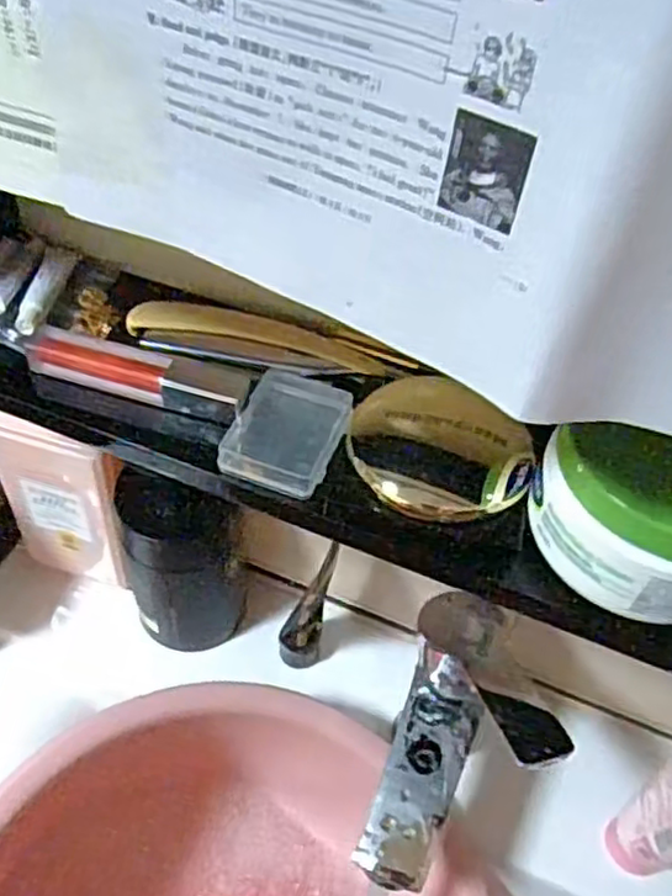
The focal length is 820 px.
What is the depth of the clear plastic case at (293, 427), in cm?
37.1
